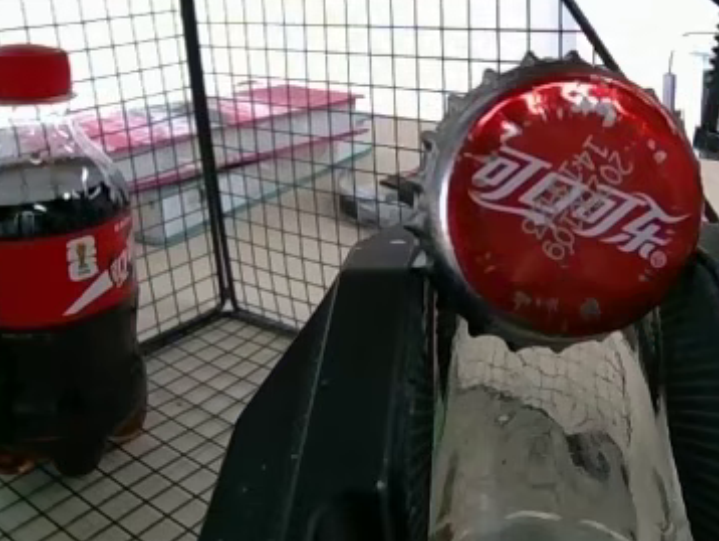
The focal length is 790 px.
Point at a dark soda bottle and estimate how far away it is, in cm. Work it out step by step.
Pixel: (37, 220)
Opposite edges: (21, 45), (59, 469)
Size in pixels = sqrt((59 - 21)**2 + (469 - 45)**2) = 426 px
True size ~ 15.9 cm
Depth = focal length * true size / size in pixels = 790 * 15.9 / 426 = 29.5 cm
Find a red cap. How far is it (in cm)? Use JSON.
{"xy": [15, 73], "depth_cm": 25.9}
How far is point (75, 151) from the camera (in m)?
0.289
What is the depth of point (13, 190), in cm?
27.2
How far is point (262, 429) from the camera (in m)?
0.062
